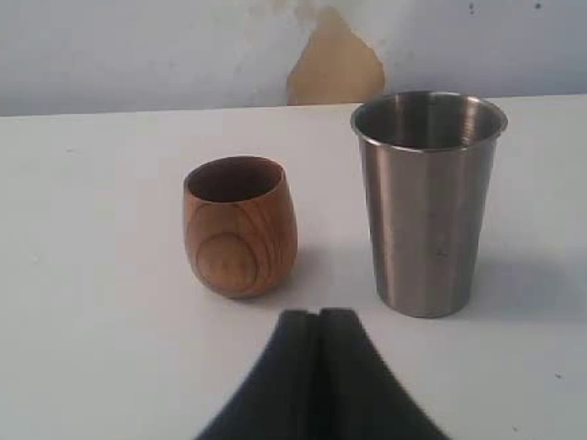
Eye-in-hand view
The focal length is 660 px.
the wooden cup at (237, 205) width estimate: 6.7 centimeters
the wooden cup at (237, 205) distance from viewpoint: 37.8 centimeters
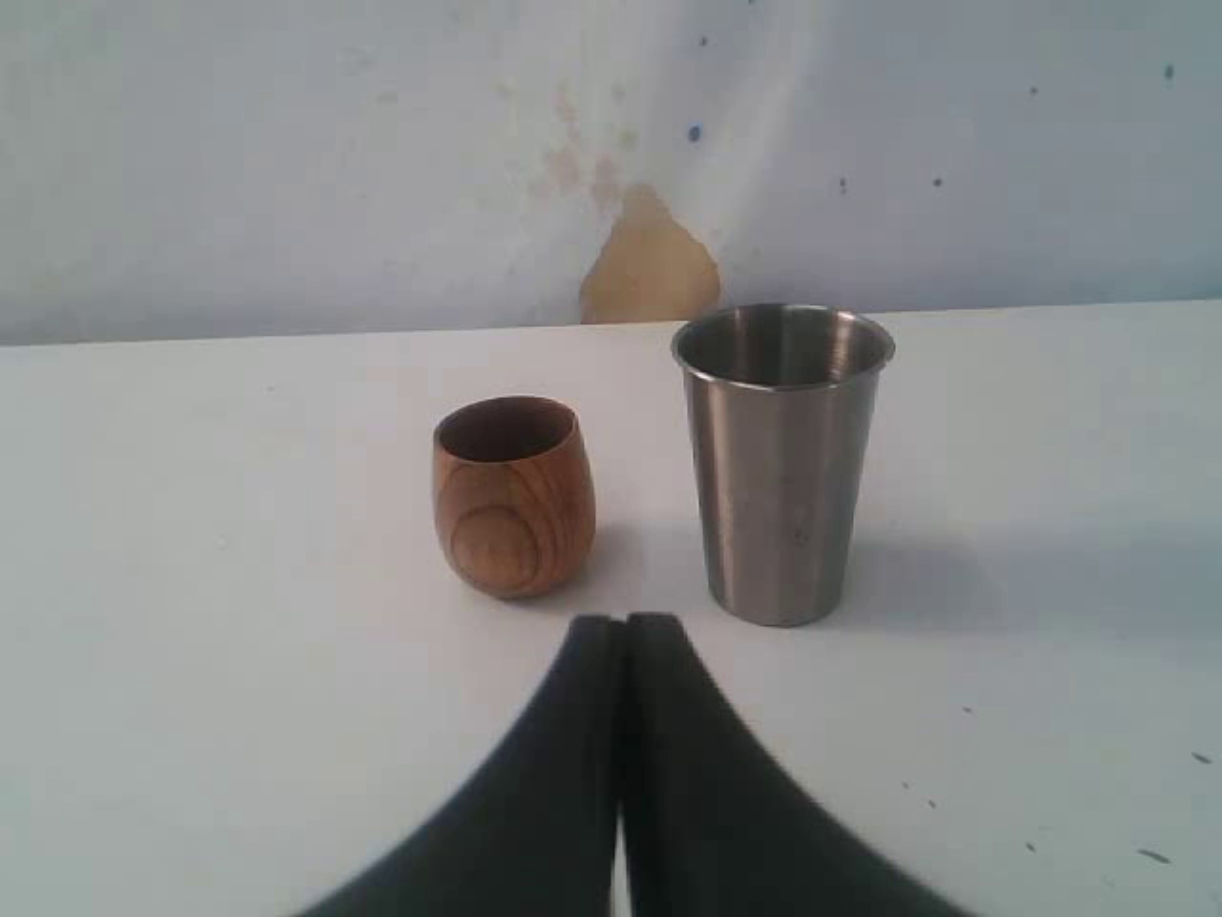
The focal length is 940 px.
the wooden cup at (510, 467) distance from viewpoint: 37.8 centimeters
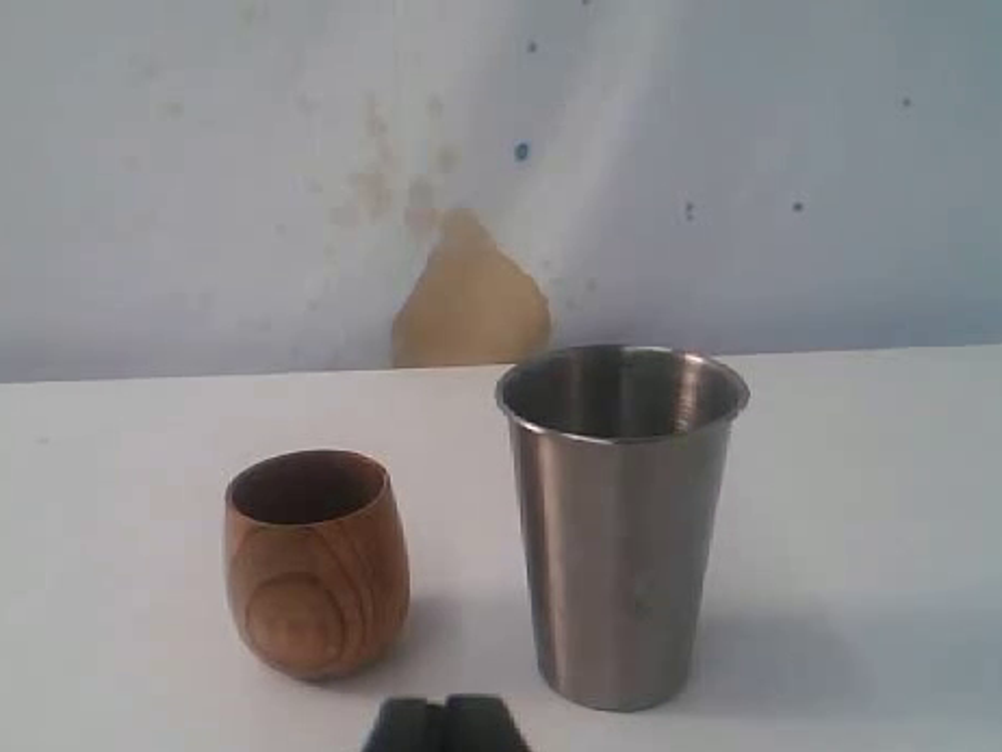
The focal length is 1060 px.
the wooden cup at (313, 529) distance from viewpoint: 37.8 centimeters
